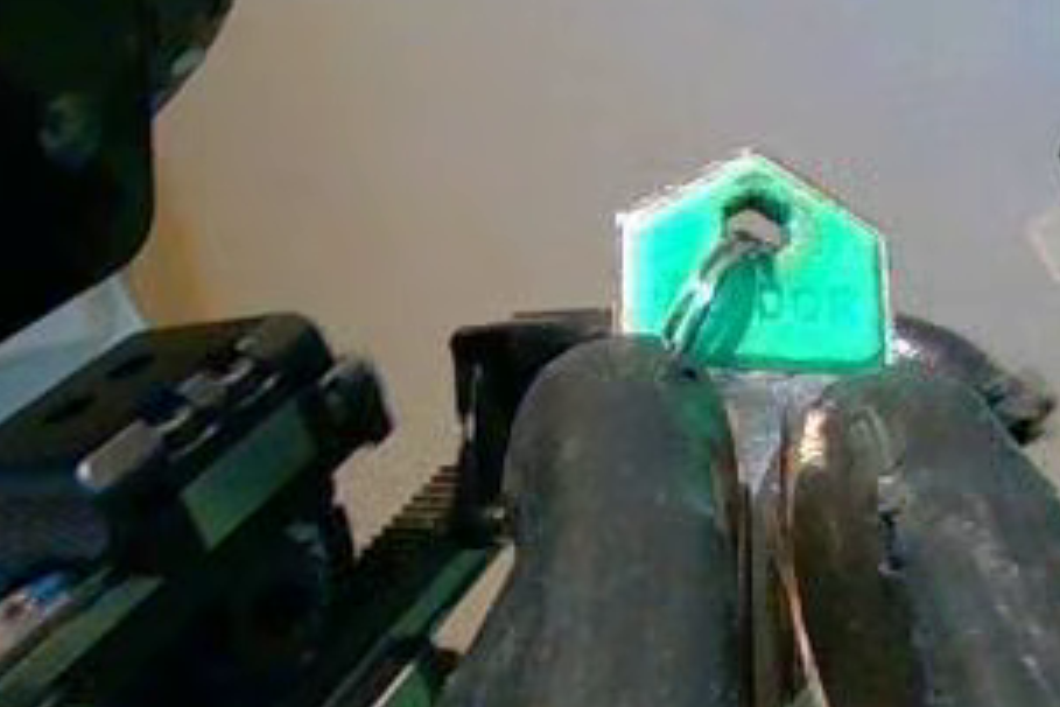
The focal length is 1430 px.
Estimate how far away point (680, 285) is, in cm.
10.9
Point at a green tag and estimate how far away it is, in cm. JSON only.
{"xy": [750, 271], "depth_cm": 11.0}
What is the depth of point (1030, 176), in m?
0.429
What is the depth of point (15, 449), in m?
0.148
